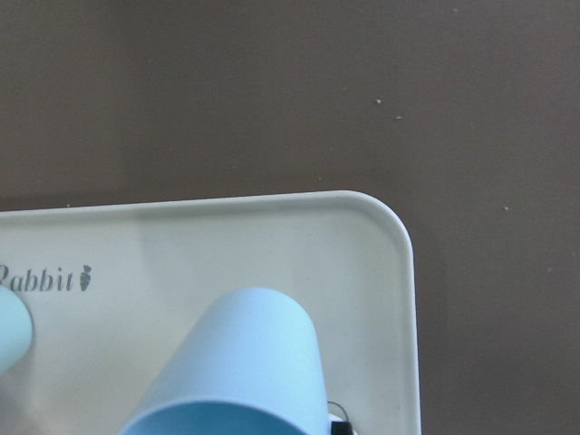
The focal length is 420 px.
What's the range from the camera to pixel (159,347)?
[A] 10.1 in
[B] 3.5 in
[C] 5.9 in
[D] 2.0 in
A
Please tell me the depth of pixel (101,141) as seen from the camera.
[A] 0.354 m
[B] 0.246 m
B
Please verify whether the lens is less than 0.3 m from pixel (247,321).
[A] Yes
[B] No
A
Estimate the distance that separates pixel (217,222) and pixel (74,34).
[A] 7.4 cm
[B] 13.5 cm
B
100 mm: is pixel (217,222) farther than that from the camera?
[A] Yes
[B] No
A
